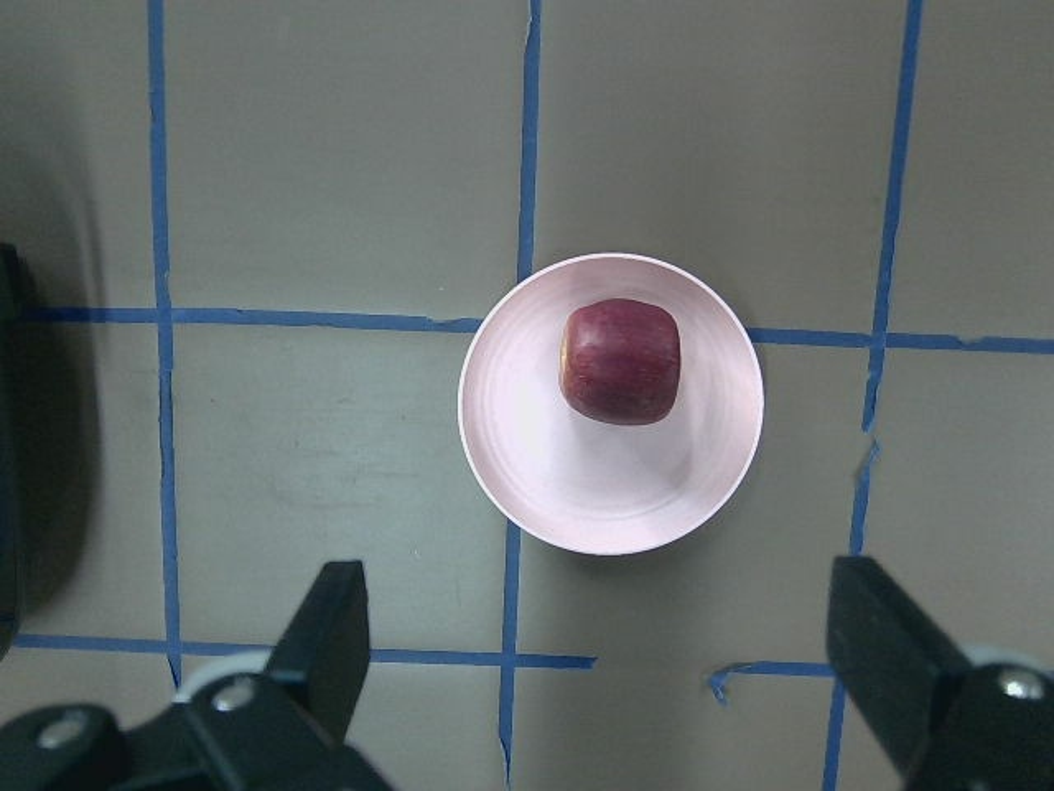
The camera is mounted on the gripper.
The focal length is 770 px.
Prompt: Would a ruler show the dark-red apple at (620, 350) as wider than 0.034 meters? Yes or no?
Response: yes

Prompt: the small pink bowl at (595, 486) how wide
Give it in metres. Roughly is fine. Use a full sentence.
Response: In reality, the small pink bowl at (595, 486) is 0.20 meters wide.

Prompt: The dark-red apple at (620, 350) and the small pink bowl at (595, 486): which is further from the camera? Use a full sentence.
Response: Measured from the camera, the farther of the dark-red apple at (620, 350) and the small pink bowl at (595, 486) is the small pink bowl.

